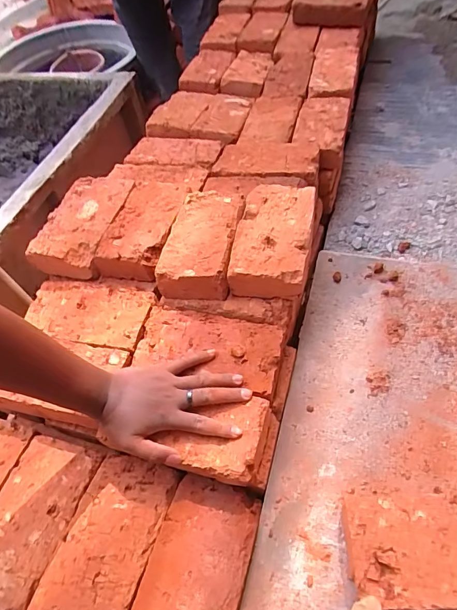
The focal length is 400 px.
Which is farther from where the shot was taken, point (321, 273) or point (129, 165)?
point (129, 165)

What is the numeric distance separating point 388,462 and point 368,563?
134mm

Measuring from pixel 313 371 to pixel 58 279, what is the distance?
16.58 inches

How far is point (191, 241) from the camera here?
23.53 inches

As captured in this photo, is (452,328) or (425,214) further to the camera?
(425,214)

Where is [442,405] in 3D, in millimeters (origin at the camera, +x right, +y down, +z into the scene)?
(290, 137, 523)

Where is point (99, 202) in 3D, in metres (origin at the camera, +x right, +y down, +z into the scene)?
(-0.211, -0.167, 0.675)

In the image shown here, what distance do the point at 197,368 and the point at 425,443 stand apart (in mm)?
311

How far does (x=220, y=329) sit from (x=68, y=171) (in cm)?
72.1

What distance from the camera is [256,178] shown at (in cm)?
73.4

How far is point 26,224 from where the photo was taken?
3.090 feet

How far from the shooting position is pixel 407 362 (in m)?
0.570

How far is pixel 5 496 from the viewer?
49.4 cm

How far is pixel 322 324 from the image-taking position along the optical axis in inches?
24.88

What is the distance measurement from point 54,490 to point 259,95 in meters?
0.885

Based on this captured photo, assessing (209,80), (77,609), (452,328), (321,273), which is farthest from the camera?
(209,80)

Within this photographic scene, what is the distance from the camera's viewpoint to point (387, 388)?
550 millimetres

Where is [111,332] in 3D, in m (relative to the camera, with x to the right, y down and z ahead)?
(-0.165, 0.040, 0.565)

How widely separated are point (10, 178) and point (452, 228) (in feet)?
4.913

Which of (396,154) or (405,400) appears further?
(396,154)

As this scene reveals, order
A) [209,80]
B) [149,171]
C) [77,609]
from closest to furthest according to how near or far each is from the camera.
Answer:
[77,609] → [149,171] → [209,80]

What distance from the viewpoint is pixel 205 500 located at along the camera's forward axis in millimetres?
472

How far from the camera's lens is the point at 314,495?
0.479 meters
